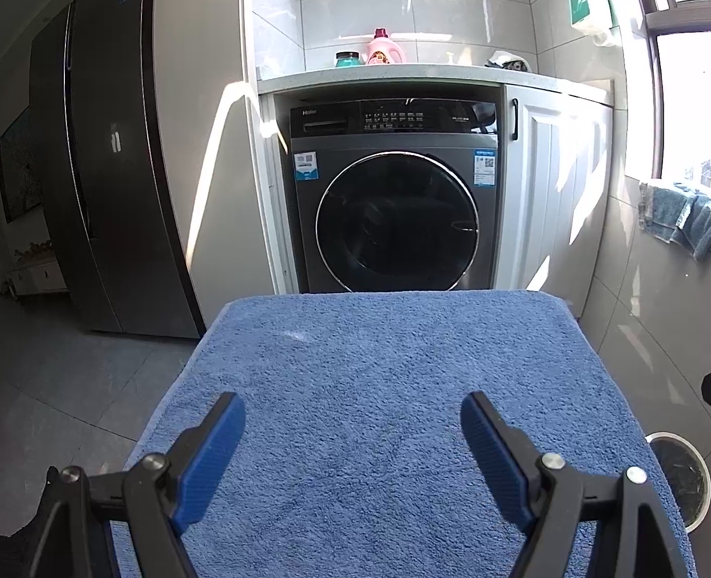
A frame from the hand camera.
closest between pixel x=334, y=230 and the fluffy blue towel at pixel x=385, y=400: The fluffy blue towel at pixel x=385, y=400.
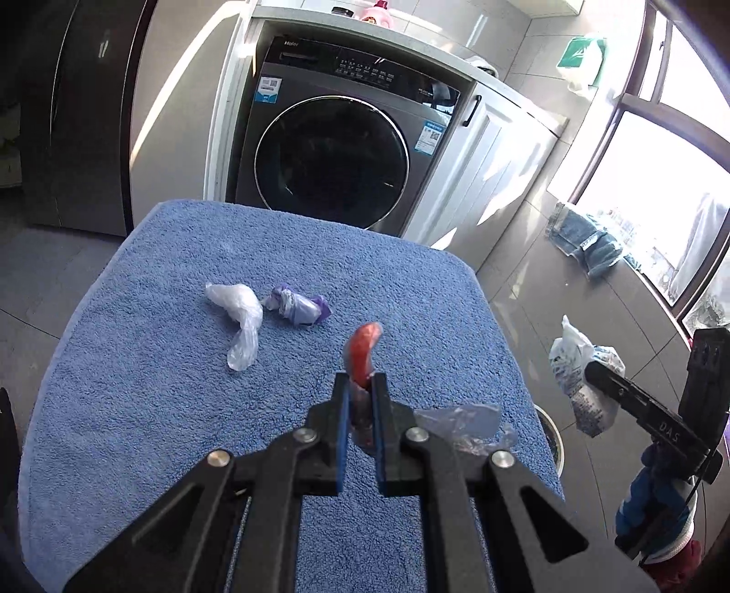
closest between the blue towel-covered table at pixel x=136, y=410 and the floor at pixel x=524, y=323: The blue towel-covered table.
